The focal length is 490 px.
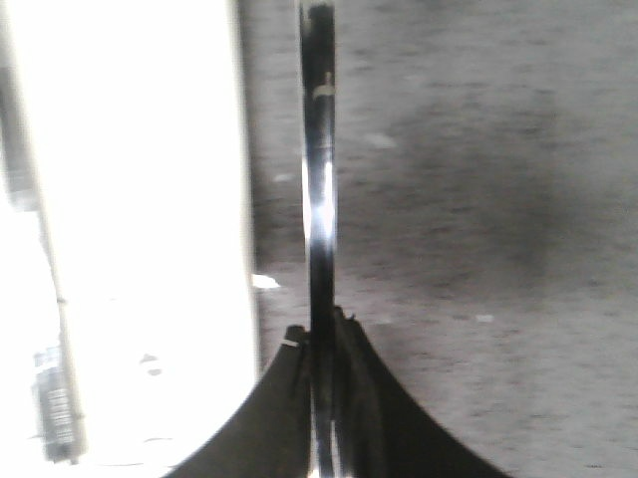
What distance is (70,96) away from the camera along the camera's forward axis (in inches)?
6.79

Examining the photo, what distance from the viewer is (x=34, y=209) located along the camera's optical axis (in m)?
0.179

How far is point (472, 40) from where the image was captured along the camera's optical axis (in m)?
0.174

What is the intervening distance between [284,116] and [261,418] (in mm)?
123

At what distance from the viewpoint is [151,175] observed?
0.584 ft

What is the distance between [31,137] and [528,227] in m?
0.183

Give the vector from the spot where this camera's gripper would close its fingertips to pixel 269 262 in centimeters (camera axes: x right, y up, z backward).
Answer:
(-2.1, 1.9, -6.9)

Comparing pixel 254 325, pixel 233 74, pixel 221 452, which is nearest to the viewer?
pixel 221 452

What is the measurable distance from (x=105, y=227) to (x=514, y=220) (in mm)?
152

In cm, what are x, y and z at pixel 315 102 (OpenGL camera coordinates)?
(0.0, 2.3, -8.9)

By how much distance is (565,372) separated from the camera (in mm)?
196

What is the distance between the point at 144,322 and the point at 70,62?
0.096 meters

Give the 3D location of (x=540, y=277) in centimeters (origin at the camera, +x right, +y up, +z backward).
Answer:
(8.6, -1.9, -18.9)

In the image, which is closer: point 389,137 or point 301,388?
point 301,388

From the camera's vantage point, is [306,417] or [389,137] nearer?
[306,417]

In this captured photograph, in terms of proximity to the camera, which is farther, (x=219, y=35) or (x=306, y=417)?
(x=219, y=35)

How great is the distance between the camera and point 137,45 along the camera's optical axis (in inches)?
6.69

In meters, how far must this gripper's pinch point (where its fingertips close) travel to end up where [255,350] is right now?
0.077

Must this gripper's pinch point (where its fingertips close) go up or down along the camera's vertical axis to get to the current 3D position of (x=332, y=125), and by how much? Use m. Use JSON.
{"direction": "up", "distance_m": 0.052}

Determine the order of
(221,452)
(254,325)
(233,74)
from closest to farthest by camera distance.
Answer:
1. (221,452)
2. (233,74)
3. (254,325)

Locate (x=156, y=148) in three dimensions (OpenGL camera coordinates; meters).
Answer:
(-0.057, 0.028, -0.176)

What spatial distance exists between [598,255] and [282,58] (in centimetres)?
13.9

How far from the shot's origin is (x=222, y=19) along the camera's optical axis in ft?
0.541

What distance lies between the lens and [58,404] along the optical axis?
192mm

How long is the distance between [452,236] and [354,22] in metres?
0.085

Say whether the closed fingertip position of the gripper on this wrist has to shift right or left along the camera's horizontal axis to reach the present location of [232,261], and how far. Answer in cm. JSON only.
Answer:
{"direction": "left", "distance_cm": 3.4}

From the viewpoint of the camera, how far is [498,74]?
0.577 ft
